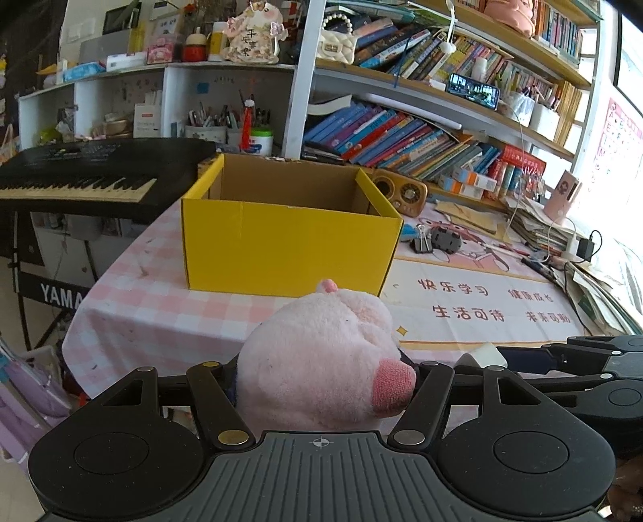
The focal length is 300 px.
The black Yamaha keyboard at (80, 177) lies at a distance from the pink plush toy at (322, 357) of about 83 centimetres.
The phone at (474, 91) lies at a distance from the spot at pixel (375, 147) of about 35 centimetres.
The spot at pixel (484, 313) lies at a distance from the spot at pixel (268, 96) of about 93 centimetres.
